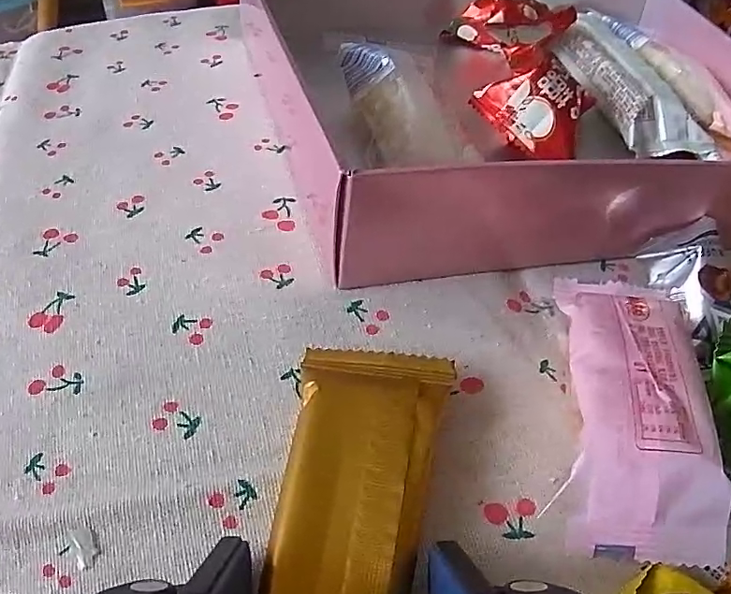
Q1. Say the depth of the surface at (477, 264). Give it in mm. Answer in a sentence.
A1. The distance between the lens and the surface at (477, 264) is 226 mm.

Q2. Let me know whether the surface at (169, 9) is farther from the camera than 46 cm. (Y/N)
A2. Y

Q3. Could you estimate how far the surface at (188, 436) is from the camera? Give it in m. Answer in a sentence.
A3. The z-distance from the camera to the surface at (188, 436) is 0.178 m.

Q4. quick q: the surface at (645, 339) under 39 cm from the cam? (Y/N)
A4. Y

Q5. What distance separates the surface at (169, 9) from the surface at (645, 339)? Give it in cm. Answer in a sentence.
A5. As the crow flies, the surface at (169, 9) to the surface at (645, 339) is 99.0 cm.

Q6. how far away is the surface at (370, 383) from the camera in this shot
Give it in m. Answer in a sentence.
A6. The camera sees the surface at (370, 383) at a depth of 0.160 m.

